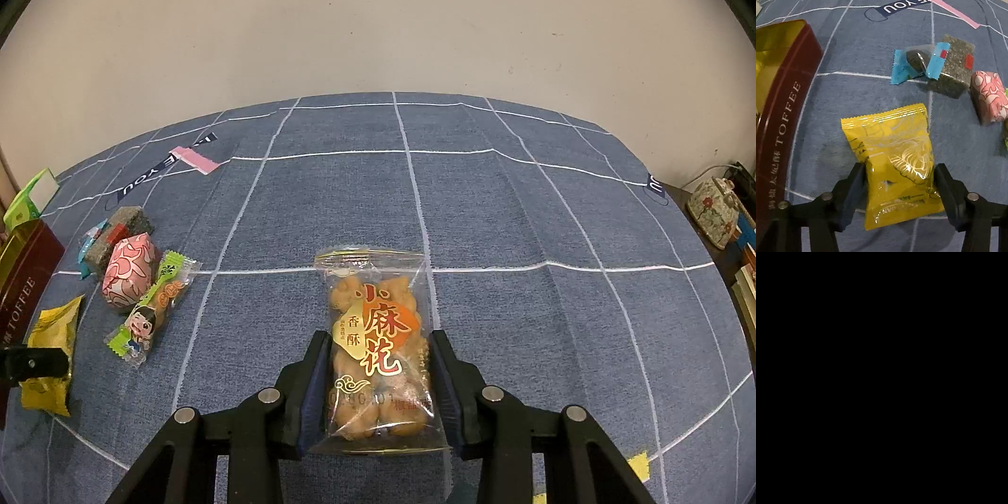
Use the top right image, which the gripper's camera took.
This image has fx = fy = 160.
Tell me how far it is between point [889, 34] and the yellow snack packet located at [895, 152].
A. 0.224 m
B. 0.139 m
B. 0.139 m
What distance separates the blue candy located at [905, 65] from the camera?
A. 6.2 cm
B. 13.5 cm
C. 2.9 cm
B. 13.5 cm
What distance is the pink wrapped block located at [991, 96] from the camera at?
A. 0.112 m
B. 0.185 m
A. 0.112 m
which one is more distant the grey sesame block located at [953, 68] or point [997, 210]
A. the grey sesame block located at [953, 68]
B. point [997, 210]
A. the grey sesame block located at [953, 68]
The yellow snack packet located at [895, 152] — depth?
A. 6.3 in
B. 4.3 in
B. 4.3 in
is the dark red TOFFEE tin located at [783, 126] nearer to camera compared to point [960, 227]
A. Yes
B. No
B. No
